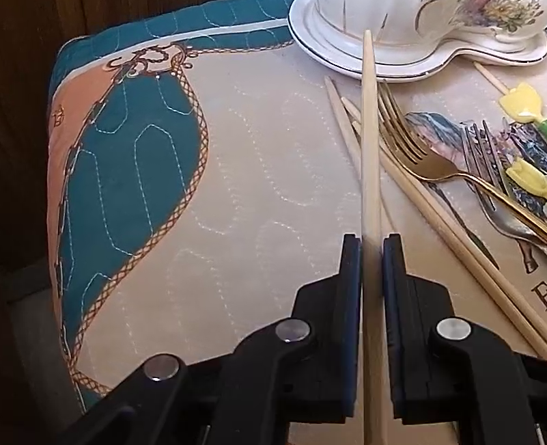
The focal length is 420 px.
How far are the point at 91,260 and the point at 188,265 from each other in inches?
1.66

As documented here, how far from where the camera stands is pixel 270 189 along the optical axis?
18.6cm

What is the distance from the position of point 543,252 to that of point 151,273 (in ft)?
0.57

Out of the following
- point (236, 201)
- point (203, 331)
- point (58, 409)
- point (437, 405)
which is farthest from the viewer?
point (58, 409)

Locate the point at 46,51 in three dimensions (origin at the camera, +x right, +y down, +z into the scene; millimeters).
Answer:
(-238, -154, 355)

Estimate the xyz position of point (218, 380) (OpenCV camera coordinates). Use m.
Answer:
(-0.012, 0.031, 0.079)

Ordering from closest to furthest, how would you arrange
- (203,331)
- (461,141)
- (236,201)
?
(203,331) → (236,201) → (461,141)

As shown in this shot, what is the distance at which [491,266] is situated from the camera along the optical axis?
0.17m

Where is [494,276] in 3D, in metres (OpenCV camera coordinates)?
(0.094, 0.027, 0.164)

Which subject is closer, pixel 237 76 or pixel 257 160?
pixel 257 160

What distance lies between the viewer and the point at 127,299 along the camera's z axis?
0.511ft

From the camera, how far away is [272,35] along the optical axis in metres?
0.24

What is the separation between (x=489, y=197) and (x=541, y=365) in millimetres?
137

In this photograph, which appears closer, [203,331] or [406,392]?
[406,392]

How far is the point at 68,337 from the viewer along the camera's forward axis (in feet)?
0.49

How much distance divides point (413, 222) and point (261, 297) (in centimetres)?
7.5

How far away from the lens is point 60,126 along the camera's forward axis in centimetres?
20.4

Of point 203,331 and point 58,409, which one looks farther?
point 58,409

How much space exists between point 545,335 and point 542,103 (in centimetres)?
16.0

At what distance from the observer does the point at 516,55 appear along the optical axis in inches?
8.59

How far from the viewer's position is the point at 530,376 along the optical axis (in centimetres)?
6.7

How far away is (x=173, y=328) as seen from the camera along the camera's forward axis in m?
0.15

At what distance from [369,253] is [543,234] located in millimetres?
108
